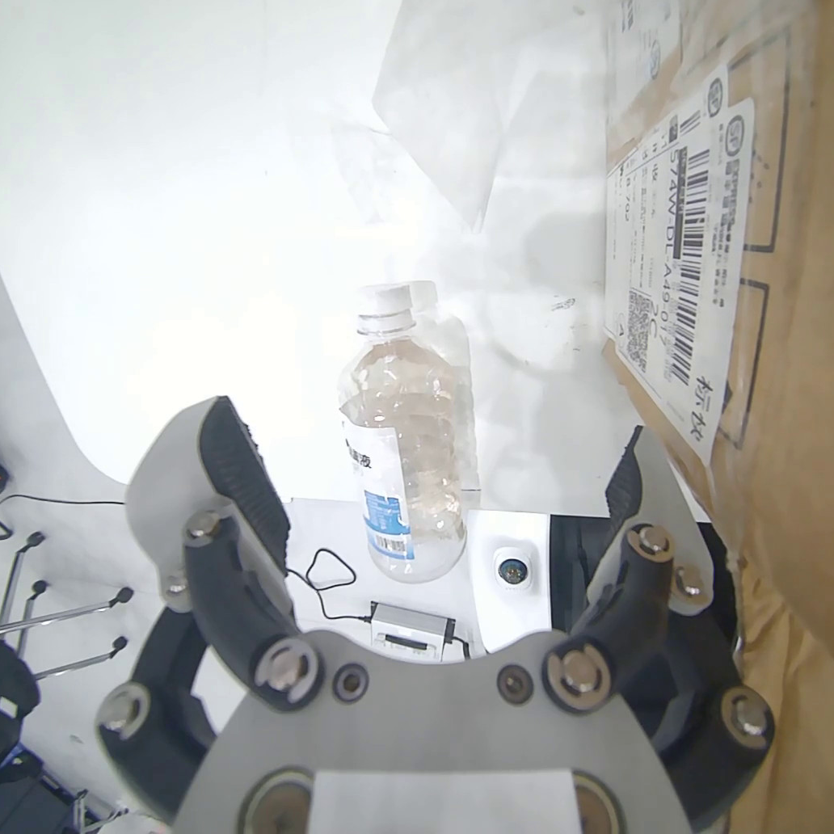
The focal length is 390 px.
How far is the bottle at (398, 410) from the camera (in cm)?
23.0
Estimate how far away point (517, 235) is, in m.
0.21
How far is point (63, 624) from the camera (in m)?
1.70
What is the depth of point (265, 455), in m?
0.31
